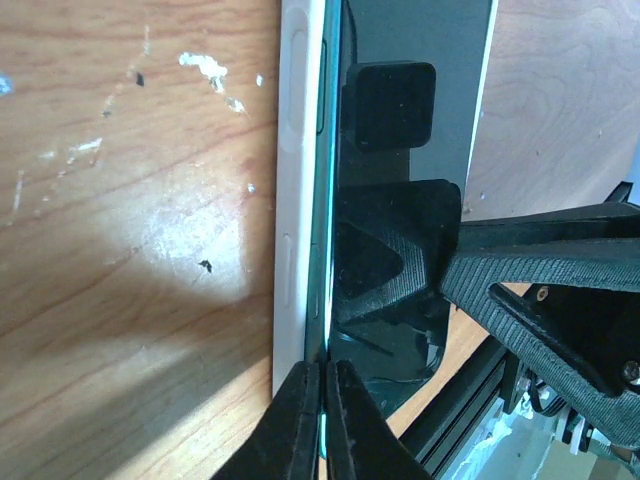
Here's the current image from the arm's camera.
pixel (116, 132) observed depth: 6.3 centimetres
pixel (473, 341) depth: 23.2 centimetres
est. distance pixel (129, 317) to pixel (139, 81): 4.2 centimetres
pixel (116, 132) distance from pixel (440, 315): 11.1 centimetres
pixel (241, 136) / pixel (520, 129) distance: 16.4 centimetres
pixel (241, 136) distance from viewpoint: 8.0 centimetres
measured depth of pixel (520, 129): 19.1 centimetres
